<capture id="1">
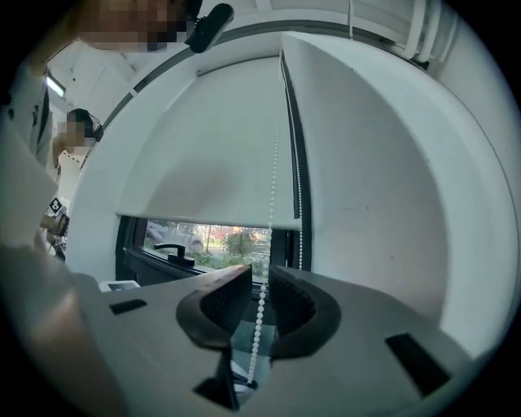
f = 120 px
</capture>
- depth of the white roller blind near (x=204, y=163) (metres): 0.310
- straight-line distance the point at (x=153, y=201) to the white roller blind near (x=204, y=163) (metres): 0.202
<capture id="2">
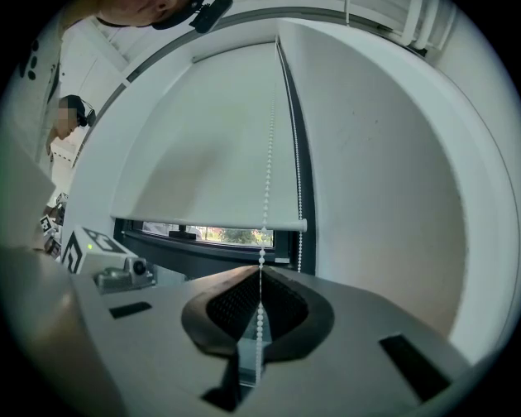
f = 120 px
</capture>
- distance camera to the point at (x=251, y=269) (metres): 0.100
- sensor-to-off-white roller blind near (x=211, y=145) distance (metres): 0.288
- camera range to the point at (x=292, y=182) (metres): 0.236
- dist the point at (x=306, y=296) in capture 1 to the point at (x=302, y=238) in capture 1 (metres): 0.186
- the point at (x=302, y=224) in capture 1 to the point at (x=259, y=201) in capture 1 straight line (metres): 0.100
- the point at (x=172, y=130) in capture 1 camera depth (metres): 0.413
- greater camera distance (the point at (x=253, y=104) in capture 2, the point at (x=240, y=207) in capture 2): point at (x=253, y=104) in capture 2
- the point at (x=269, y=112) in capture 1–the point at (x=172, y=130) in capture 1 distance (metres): 0.416
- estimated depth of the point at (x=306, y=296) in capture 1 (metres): 0.057
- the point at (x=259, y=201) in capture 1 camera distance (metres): 0.253
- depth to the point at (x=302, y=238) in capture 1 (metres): 0.234
